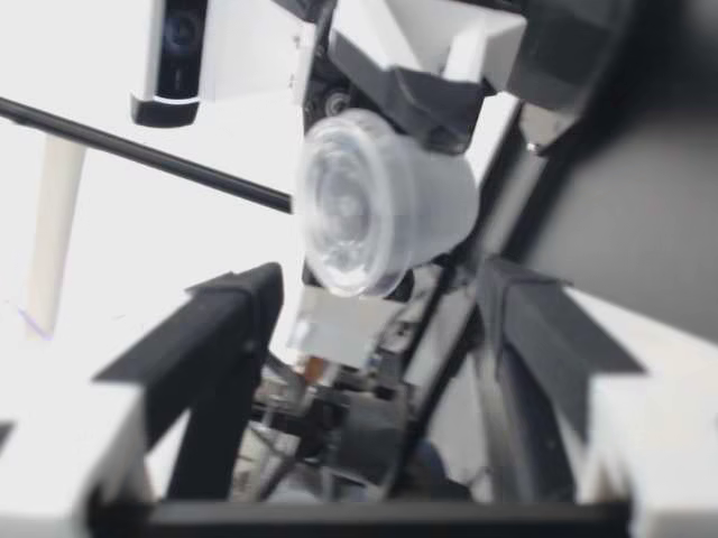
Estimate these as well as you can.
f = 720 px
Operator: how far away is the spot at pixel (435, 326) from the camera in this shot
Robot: 90.6 centimeters
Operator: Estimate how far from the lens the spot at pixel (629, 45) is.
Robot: 57.4 centimeters
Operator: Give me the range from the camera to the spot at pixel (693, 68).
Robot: 47.2 centimeters
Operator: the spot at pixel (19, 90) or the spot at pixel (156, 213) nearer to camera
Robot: The spot at pixel (19, 90)
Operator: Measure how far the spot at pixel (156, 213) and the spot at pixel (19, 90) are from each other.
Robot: 60.6 centimeters
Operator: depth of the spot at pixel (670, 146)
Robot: 46.7 centimeters
